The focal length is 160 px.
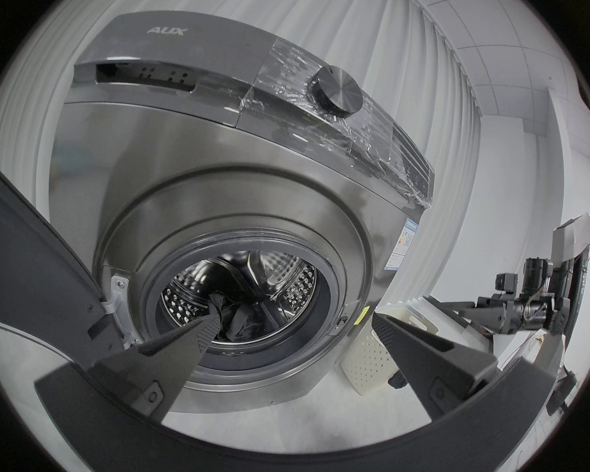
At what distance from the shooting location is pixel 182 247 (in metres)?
0.151

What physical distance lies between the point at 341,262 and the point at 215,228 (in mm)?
191

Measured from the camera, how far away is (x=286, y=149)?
0.486ft

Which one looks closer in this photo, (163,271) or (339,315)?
(163,271)

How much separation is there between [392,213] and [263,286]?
48.0 centimetres

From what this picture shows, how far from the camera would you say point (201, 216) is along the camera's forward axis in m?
0.151

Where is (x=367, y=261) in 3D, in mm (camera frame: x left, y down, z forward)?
(-128, 45, 273)

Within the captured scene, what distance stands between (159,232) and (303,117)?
0.186 m

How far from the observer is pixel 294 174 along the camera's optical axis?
0.537 feet

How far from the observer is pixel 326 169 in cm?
17.3

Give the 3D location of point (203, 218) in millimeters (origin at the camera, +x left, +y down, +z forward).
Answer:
(94, -18, 153)

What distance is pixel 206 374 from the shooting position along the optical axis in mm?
235

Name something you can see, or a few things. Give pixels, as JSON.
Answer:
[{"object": "drum", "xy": [243, 295]}]

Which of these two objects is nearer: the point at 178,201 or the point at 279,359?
the point at 178,201

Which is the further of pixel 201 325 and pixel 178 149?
pixel 178 149

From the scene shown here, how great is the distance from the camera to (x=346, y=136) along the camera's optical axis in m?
0.157

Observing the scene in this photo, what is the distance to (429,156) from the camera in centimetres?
84.6

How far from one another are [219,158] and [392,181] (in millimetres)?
231
